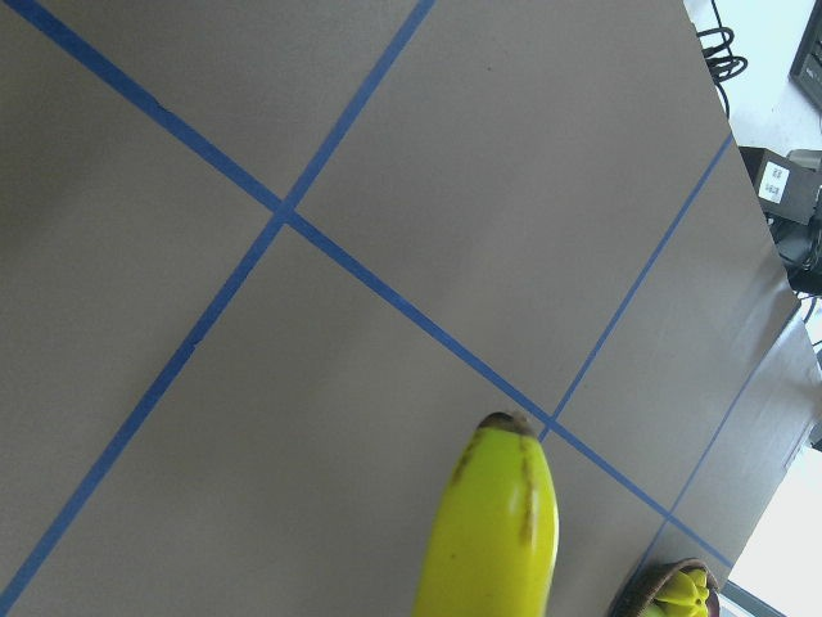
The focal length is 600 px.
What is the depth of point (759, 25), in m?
0.832
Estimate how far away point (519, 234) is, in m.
0.533
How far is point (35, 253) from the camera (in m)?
0.317
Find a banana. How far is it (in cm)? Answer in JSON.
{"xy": [492, 545], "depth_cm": 14.0}
